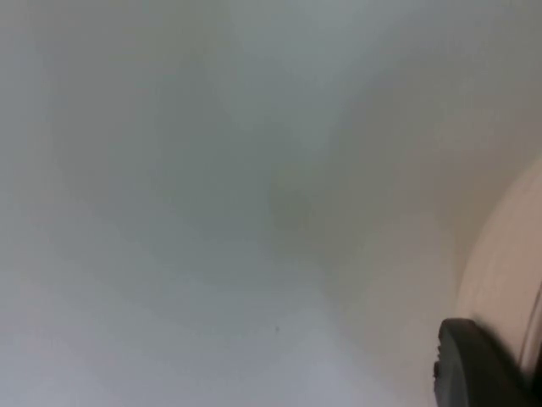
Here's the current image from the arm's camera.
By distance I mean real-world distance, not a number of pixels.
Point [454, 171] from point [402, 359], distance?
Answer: 0.06 metres
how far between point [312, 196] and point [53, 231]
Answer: 0.08 metres
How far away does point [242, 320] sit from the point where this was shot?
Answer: 0.16 metres
